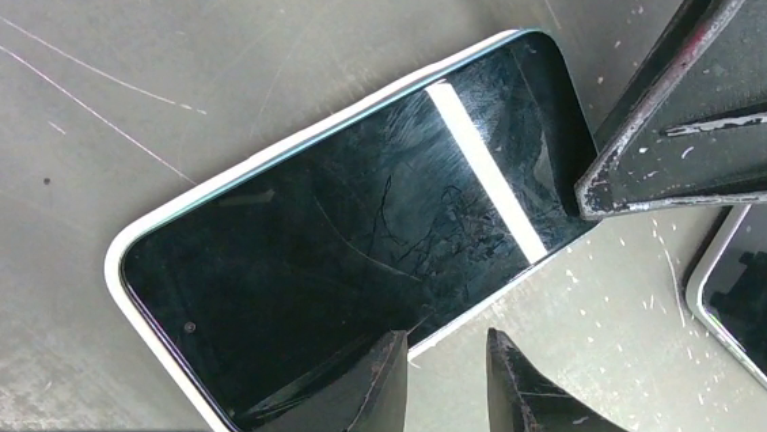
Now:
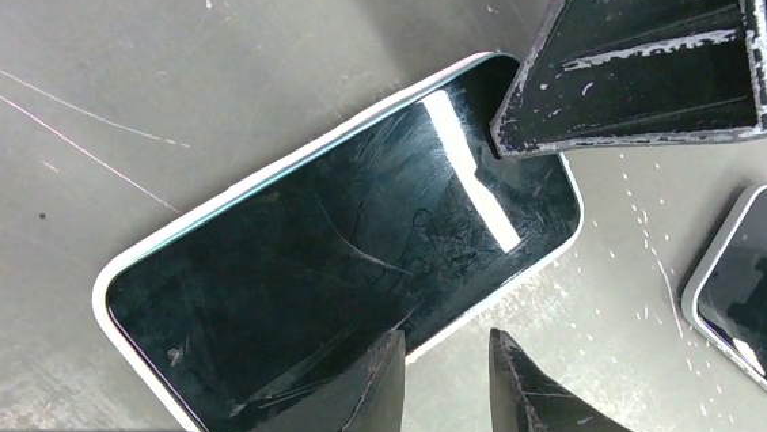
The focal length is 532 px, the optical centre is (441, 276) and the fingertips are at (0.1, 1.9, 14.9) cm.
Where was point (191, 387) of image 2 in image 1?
[207, 363]
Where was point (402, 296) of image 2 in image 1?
[427, 276]
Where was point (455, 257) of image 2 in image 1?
[482, 238]
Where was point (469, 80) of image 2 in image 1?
[502, 55]
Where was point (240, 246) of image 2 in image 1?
[264, 216]
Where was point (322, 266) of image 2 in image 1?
[347, 241]
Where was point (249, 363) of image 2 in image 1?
[268, 340]
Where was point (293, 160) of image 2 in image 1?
[319, 130]
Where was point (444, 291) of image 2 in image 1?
[470, 272]
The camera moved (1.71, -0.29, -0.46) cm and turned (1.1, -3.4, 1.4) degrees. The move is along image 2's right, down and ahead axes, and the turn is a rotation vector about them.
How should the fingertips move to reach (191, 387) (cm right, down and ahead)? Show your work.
Match in image 1: (207, 363)
Lens distortion: small
Corrected for the turn = (207, 363) rotated by (-1.1, 3.4, -1.4) degrees = (245, 377)
Shift in x = 245 - 191 = 54 px
Pixels from centre = 245 - 441 = -196 px
Depth = (focal length * move right - pixels from centre * move ahead) / shift = (532 * 1.71 - (-196) * (-0.46)) / 54 = (909.72 - 90.16) / 54 = 819.56 / 54 = 15.2 cm
Right of the camera = (x - centre x) * depth / focal length = (191 - 441) * 15.2 / 532 = -7.1 cm
Down from the camera = (y - centre y) * depth / focal length = (387 - 276) * 15.2 / 532 = 3.2 cm
Offset = (right, down, depth) - fingertips = (-7.1, 3.2, 15.2) - (0.1, 1.9, 14.9) = (-7.2, 1.3, 0.3) cm
Between the fingers? no
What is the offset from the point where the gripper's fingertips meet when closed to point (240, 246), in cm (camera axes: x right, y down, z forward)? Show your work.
Match in image 1: (264, 216)
Lens distortion: small
Corrected for the turn = (264, 216) rotated by (-1.1, 3.4, -1.4) degrees = (297, 231)
Shift in x = 297 - 240 = 57 px
Pixels from centre = 297 - 441 = -144 px
Depth = (focal length * move right - pixels from centre * move ahead) / shift = (532 * 1.71 - (-144) * (-0.46)) / 57 = (909.72 - 66.24) / 57 = 843.48 / 57 = 14.8 cm
Right of the camera = (x - centre x) * depth / focal length = (240 - 441) * 14.8 / 532 = -5.6 cm
Down from the camera = (y - centre y) * depth / focal length = (246 - 276) * 14.8 / 532 = -0.8 cm
Offset = (right, down, depth) - fingertips = (-5.6, -0.8, 14.8) - (0.1, 1.9, 14.9) = (-5.7, -2.7, -0.1) cm
Between the fingers? no
